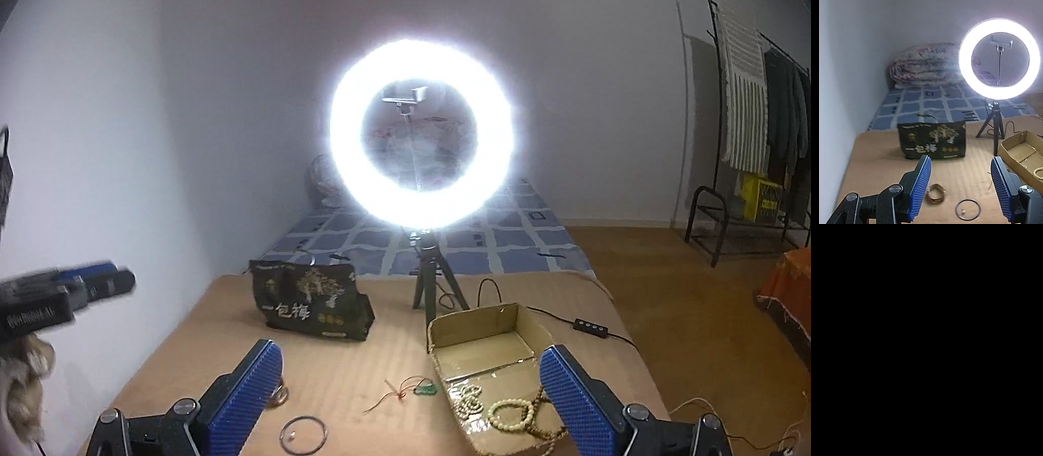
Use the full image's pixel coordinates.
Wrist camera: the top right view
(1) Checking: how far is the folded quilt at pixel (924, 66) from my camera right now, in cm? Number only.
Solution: 118.5
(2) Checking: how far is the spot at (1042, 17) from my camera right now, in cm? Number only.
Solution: 127.8
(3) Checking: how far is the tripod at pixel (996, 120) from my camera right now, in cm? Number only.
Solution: 51.2
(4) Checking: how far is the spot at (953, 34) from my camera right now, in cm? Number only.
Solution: 145.6
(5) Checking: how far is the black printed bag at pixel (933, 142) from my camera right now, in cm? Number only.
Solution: 52.7
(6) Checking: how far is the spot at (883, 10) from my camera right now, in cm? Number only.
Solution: 98.4
